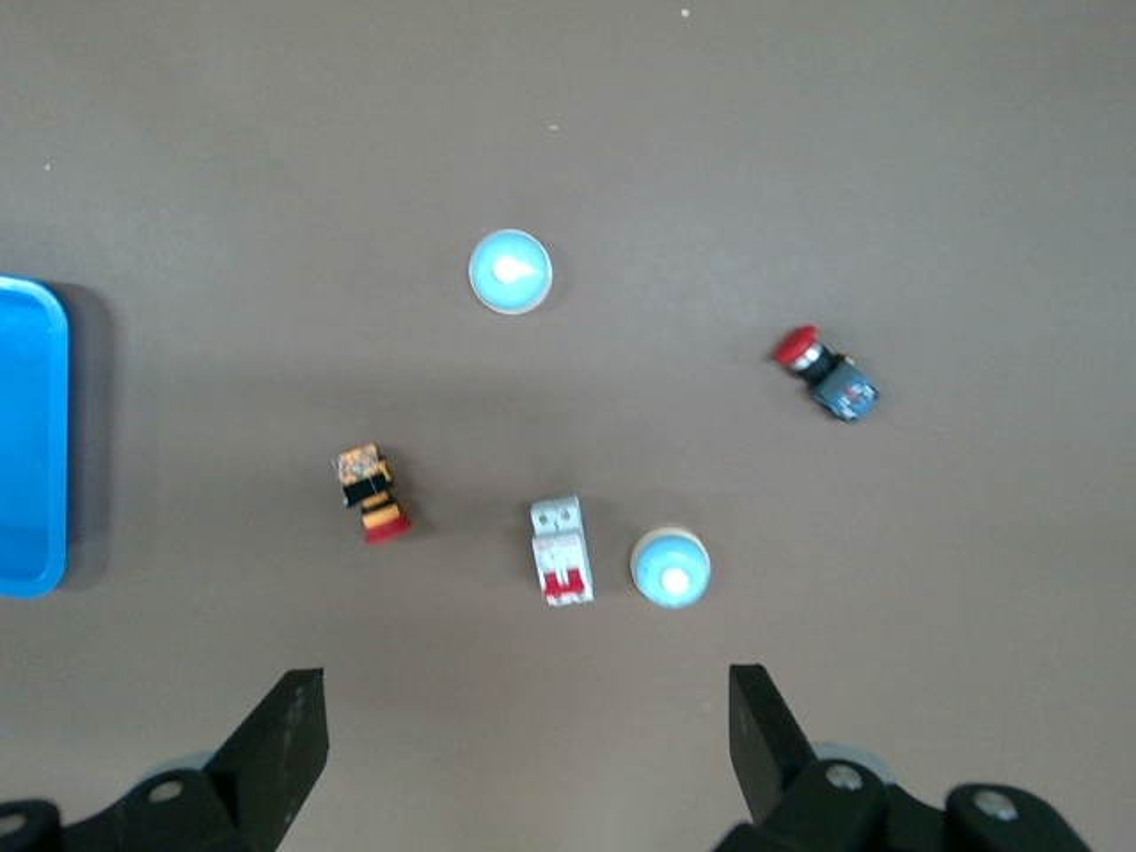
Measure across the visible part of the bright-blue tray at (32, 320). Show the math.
Real size: about 25.6 cm
Edges: (34, 283), (34, 595)
Apparent size = 595 - 283 = 312 px
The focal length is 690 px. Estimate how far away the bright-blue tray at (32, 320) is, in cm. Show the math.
Distance = focal length * real size / apparent size = 690 * 25.6 / 312 = 56.6 cm
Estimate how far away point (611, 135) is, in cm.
52.5
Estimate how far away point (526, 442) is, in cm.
56.4
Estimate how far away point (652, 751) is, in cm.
59.9
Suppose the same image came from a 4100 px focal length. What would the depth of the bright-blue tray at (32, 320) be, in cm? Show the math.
Distance = focal length * real size / apparent size = 4100 * 25.6 / 312 = 336.4 cm
